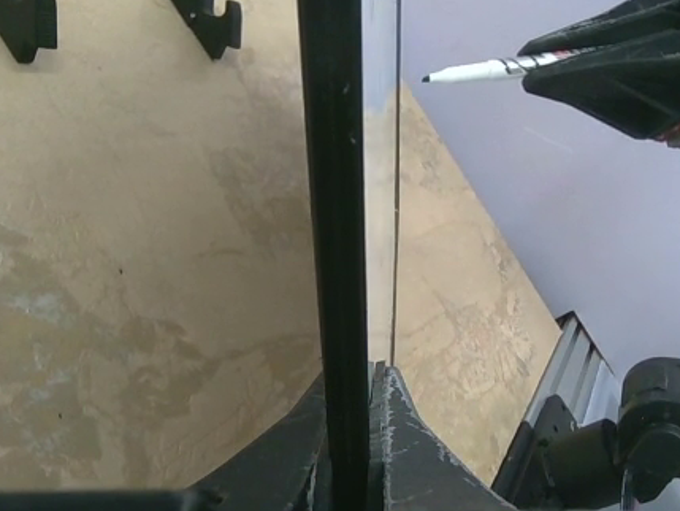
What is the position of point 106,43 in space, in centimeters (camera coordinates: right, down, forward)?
(-13.6, -12.4, 37.9)

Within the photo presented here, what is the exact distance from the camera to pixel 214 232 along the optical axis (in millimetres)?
364

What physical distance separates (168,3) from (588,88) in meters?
0.296

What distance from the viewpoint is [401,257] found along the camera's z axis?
0.509 m

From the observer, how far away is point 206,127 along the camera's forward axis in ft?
1.336

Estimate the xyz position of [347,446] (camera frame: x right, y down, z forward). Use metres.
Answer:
(0.001, 0.027, 0.087)

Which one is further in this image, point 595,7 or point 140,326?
point 595,7

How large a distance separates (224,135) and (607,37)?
9.53 inches

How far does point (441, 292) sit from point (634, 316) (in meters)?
0.319

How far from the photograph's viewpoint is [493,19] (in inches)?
27.28

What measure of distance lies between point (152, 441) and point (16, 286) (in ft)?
0.279

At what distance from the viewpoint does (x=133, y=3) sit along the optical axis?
41.7 cm

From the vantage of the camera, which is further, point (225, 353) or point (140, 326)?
point (225, 353)

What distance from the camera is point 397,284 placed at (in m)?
0.484

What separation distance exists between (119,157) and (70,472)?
16.8 cm

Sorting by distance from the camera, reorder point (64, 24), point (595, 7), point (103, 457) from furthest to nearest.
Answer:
point (595, 7) > point (64, 24) > point (103, 457)

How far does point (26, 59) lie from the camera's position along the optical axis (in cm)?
32.5

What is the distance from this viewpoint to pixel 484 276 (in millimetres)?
612

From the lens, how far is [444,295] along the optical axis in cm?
53.1

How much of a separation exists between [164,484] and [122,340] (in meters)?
0.066

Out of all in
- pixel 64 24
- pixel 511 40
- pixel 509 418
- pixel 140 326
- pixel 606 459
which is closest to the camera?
pixel 140 326

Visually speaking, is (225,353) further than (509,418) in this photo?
No

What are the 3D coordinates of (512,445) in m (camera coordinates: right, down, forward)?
(0.141, 0.155, 0.487)
